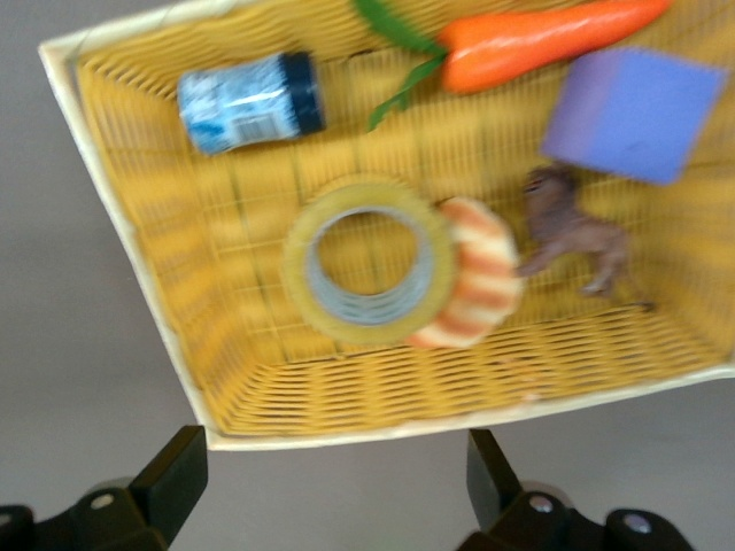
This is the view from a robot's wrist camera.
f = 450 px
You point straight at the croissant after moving 3.4 inches to the right and 1.4 inches up.
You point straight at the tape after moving 0.4 inches to the right and 2.0 inches up.
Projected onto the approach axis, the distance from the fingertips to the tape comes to 7.2 inches.
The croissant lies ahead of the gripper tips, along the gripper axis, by 5.8 inches.
